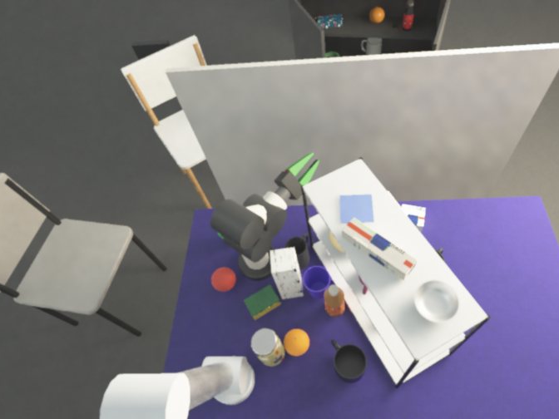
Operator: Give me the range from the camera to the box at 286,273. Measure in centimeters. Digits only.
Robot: 109.0
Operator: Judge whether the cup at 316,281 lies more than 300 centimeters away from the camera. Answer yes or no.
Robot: no
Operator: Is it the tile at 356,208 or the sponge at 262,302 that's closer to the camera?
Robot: tile
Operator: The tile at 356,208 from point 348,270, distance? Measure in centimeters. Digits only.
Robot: 20.2
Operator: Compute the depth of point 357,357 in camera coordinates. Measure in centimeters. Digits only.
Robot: 112.5
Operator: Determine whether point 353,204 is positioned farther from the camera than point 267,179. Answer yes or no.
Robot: no
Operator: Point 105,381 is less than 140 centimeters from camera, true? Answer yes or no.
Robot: no
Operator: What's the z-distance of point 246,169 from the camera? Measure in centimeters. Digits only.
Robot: 173.4
